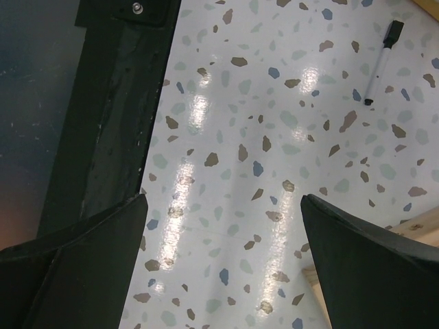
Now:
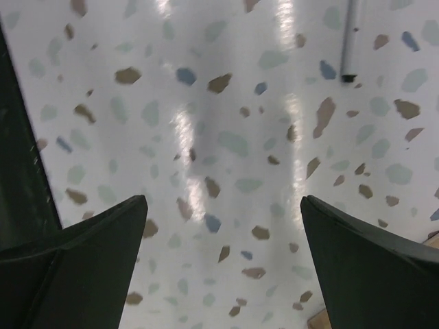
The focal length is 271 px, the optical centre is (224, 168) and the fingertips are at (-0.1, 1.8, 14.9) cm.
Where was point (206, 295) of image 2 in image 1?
[232, 225]
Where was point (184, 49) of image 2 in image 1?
[278, 58]
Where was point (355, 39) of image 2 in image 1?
[376, 81]
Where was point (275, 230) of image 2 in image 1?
[299, 187]
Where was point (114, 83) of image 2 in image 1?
[229, 63]
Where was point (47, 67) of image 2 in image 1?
[193, 42]
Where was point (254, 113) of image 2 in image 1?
[307, 106]
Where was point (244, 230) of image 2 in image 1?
[277, 180]
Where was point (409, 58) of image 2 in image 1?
[403, 103]
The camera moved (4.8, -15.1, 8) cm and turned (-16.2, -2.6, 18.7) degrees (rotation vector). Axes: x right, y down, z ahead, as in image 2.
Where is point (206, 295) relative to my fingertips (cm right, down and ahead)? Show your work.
Match in image 1: (232, 225)
Lens distortion: small
With the camera's turn undone = (232, 225) rotated by (16.2, 2.6, -18.7) degrees = (249, 141)
Shift in y = 141 - 295 = -154 px
Pixels from centre = 141 - 168 = -27 px
Depth = (focal length * move down - pixels from centre * move ahead) / shift = (271 * (-15.1) - (-27) * 8) / (-154) = (-4092.1 - (-216)) / (-154) = -3876.1 / (-154) = 25.2 cm
Right of the camera ≈ -1.8 cm
Down from the camera ≈ 11.9 cm
From the fingertips = (right, down, depth) - fingertips = (-1.8, 11.9, 25.2) - (-0.1, 1.8, 14.9) = (-1.7, 10.1, 10.3) cm
Between the fingers? no
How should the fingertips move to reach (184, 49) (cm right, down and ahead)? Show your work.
Match in image 1: (278, 58)
Lens distortion: small
With the camera's turn undone = (278, 58) rotated by (16.2, 2.6, -18.7) degrees = (242, -63)
Shift in y = -63 - 49 = -112 px
Pixels from centre = -63 - 168 = -231 px
Depth = (focal length * move down - pixels from centre * move ahead) / shift = (271 * (-15.1) - (-231) * 8) / (-112) = (-4092.1 - (-1848)) / (-112) = -2244.1 / (-112) = 20.0 cm
Right of the camera = (x - centre x) * depth / focal length = (184 - 224) * 20.0 / 271 = -3.0 cm
Down from the camera = (y - centre y) * depth / focal length = (49 - 168) * 20.0 / 271 = -8.8 cm
From the fingertips = (right, down, depth) - fingertips = (-3.0, -8.8, 20.0) - (-0.1, 1.8, 14.9) = (-2.9, -10.6, 5.1) cm
Between the fingers? no
